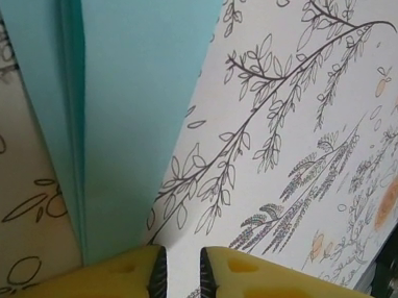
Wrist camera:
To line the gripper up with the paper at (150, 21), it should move 0.6cm to the left and 5.6cm up.
